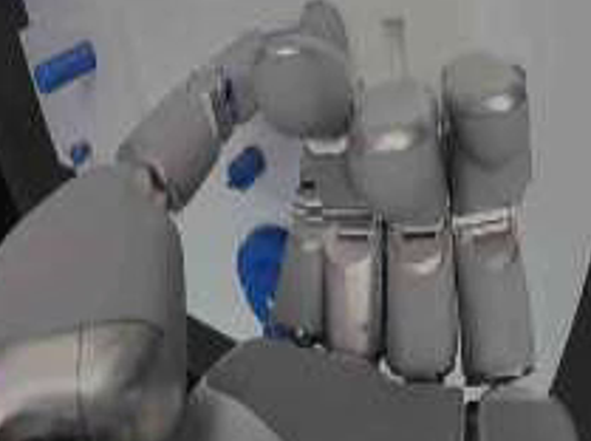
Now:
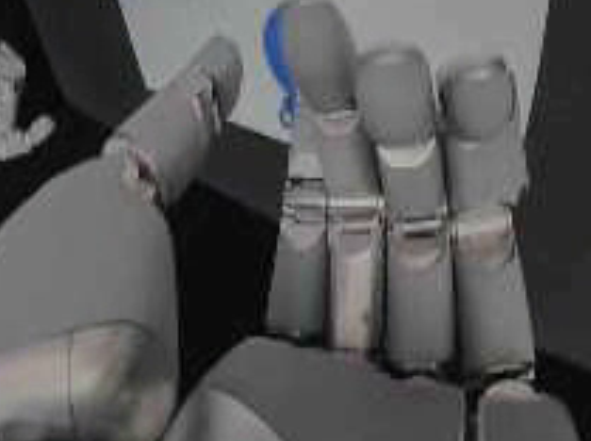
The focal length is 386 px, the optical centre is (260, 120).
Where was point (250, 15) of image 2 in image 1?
[221, 242]
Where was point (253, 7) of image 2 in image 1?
[223, 234]
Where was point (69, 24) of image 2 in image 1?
[30, 184]
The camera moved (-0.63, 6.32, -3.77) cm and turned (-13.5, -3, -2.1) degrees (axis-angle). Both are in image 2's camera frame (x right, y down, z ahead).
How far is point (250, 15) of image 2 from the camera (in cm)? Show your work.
In image 1: (221, 242)
Lens distortion: too large to triangulate
Depth ~ 28.6 cm
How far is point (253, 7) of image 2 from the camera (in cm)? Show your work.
In image 1: (223, 234)
Lens distortion: too large to triangulate
Depth ~ 27.9 cm
